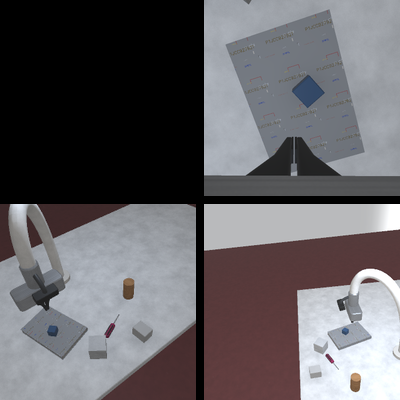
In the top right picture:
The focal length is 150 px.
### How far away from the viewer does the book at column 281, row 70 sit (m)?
About 0.20 meters from the camera.

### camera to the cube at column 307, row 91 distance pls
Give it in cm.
I'd estimate 18 centimeters.

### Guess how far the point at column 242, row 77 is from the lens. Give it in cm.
20 centimeters or so.

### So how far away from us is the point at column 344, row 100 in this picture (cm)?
21 centimeters, roughly.

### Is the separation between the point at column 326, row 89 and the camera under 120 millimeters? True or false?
false

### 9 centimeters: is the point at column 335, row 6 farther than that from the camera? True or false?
true

